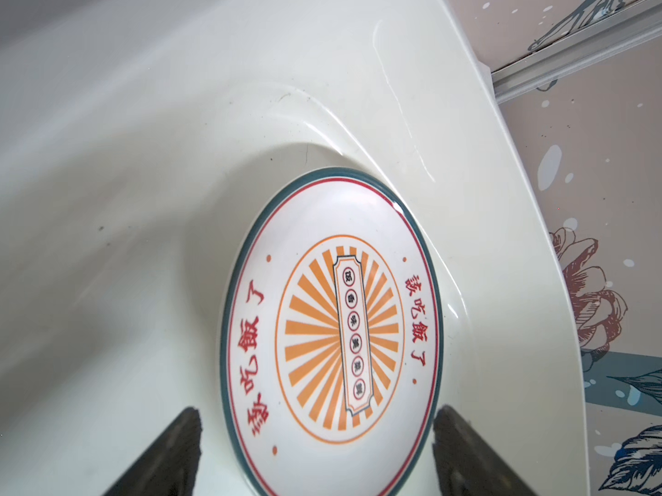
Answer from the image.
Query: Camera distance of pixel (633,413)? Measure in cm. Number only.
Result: 49.2
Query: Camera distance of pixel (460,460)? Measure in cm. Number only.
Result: 8.1
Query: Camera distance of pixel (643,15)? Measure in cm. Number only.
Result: 40.9
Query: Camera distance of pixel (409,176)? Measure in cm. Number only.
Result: 21.3
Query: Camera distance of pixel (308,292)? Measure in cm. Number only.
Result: 17.2
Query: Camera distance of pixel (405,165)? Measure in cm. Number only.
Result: 20.6
